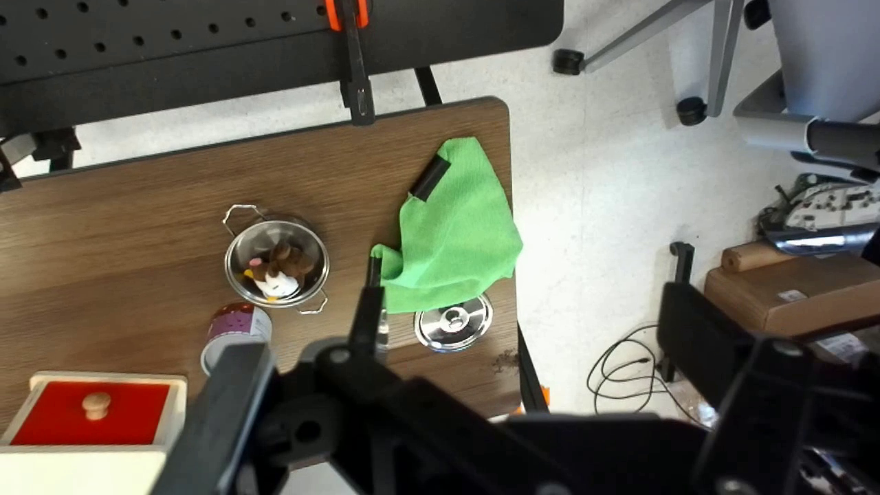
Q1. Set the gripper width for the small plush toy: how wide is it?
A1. ~5.4 centimeters

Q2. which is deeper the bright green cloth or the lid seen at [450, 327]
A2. the lid

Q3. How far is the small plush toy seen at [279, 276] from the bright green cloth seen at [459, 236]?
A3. ~18.2 centimeters

